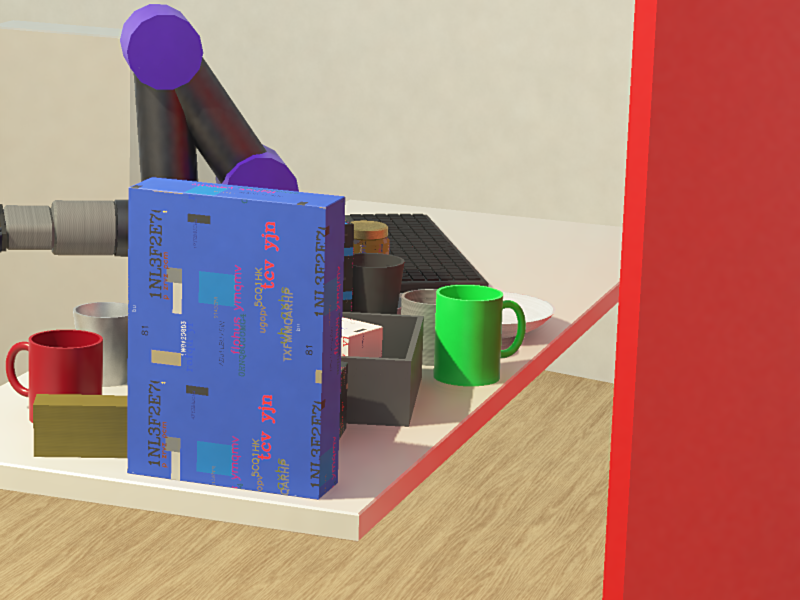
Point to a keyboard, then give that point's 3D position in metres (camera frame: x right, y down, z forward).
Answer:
(424,252), at (0.034, -0.067, 3.440)

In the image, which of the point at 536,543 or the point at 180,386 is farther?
the point at 536,543

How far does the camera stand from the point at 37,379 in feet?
8.638

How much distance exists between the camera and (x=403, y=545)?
4885 mm

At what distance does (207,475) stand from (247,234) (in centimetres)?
25.6

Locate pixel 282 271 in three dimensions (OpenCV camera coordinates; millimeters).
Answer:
(-115, -28, 2390)

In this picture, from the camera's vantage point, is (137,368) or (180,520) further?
(180,520)

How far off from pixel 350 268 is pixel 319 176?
3521 mm

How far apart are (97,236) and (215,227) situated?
1.798ft

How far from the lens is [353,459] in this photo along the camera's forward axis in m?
2.564

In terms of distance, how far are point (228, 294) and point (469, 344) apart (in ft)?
1.615

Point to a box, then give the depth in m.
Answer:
(235, 336), 2.421 m

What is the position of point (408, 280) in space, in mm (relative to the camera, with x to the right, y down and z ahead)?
(11, -26, 3283)

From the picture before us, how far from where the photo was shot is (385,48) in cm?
625.2

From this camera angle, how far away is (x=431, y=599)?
15.094ft

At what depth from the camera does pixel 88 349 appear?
8.617 feet

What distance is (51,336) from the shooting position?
2.684m

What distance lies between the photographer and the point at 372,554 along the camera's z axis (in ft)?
15.844

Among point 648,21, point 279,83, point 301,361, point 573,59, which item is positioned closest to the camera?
point 648,21
